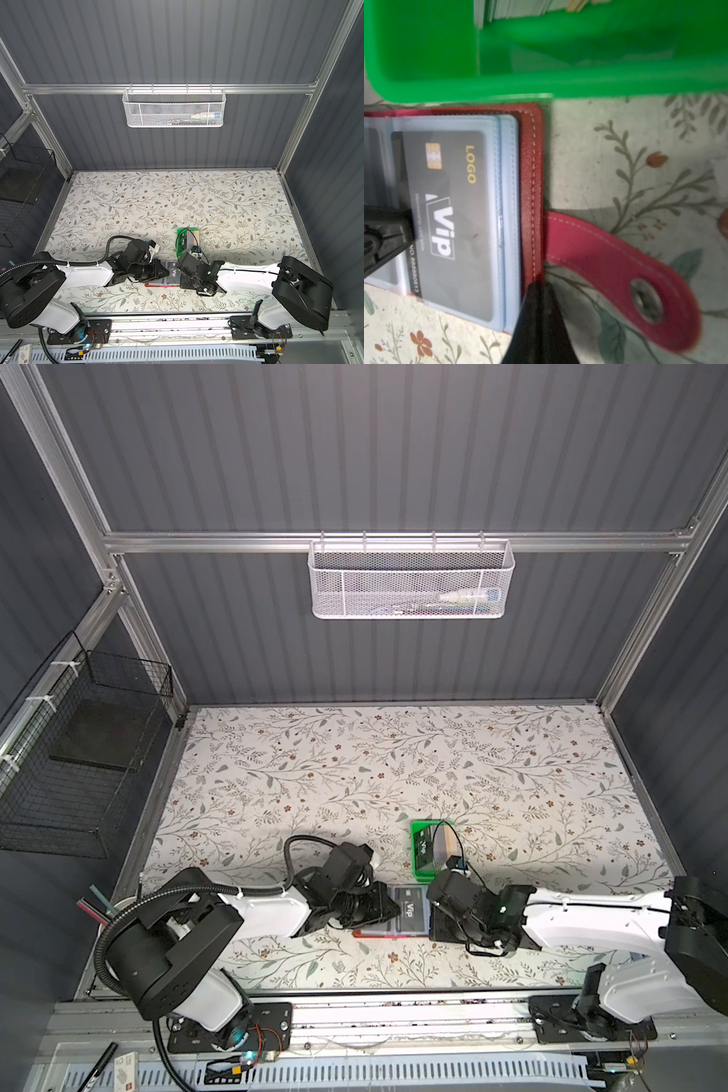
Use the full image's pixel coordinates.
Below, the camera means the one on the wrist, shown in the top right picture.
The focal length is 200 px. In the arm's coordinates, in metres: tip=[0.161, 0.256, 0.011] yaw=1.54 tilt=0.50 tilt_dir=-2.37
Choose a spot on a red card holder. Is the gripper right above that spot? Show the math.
Red card holder: at (531, 189)
Where the gripper would land: (542, 290)
Offset right in the image ≈ -0.001 m
Offset up in the image ≈ 0.047 m
Image right, in the arm's axes = (cos(yaw), sin(yaw)) = (cos(1.54), sin(1.54)) = (0.031, 1.000)
Image up, in the arm's axes = (-sin(yaw), cos(yaw)) = (-1.000, 0.031)
Move = offset right × image right + offset up × image up = -0.001 × (0.031, 1.000) + 0.047 × (-1.000, 0.031) = (-0.047, 0.000) m
Goal = tip + move = (0.161, 0.256) + (-0.047, 0.000) = (0.114, 0.256) m
Distance to move = √((-0.047)² + 0.000²) = 0.047 m
Lined up (within 0.02 m)? 0.047 ≥ 0.02, so no
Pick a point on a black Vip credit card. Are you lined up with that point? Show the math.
Black Vip credit card: at (449, 205)
Where the gripper would land: (542, 290)
Offset right in the image ≈ -0.041 m
Offset up in the image ≈ 0.038 m
Image right, in the arm's axes = (cos(yaw), sin(yaw)) = (cos(1.54), sin(1.54)) = (0.031, 1.000)
Image up, in the arm's axes = (-sin(yaw), cos(yaw)) = (-1.000, 0.031)
Move = offset right × image right + offset up × image up = -0.041 × (0.031, 1.000) + 0.038 × (-1.000, 0.031) = (-0.039, -0.040) m
Goal = tip + move = (0.161, 0.256) + (-0.039, -0.040) = (0.122, 0.216) m
Distance to move = √((-0.039)² + (-0.040)²) = 0.056 m
Lined up (within 0.02 m)? 0.056 ≥ 0.02, so no
